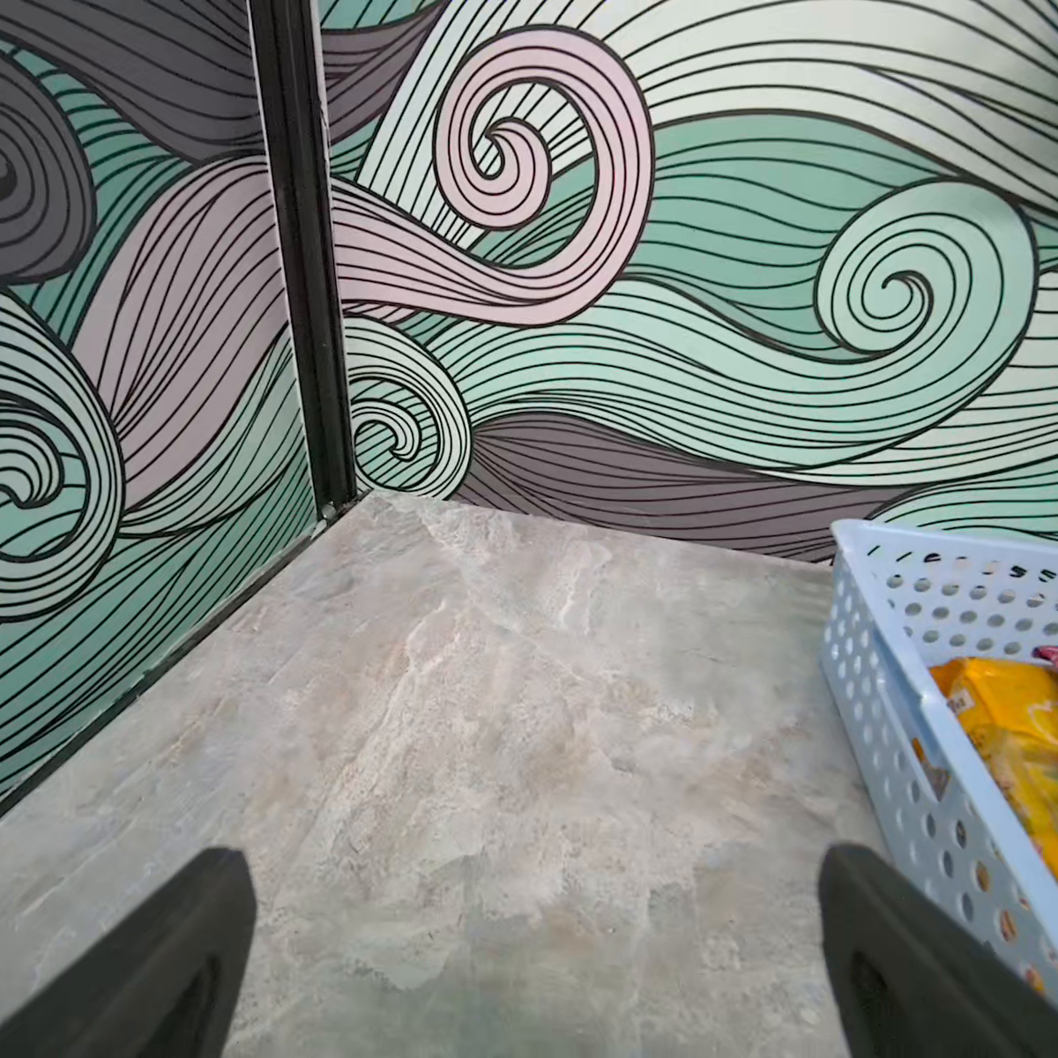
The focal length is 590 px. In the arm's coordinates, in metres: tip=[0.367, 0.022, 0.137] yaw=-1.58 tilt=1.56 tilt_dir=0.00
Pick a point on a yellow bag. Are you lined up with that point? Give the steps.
Yellow bag: pixel (1024, 732)
Where the gripper would land, going straight down: below the picture
Offset right in the picture ≈ 0.201 m
Offset up in the picture ≈ 0.119 m
Picture right, in the arm's axes = (cos(yaw), sin(yaw)) = (cos(-1.58), sin(-1.58)) = (-0.009, -1.000)
Picture up, in the arm's axes = (-sin(yaw), cos(yaw)) = (1.000, -0.009)
Move = offset right × picture right + offset up × picture up = 0.201 × (-0.009, -1.000) + 0.119 × (1.000, -0.009) = (0.117, -0.202) m
Goal = tip + move = (0.367, 0.022) + (0.117, -0.202) = (0.484, -0.180) m
Length of the move = √(0.117² + (-0.202)²) = 0.233 m
Lined up (within 0.02 m)? 0.233 ≥ 0.02, so no
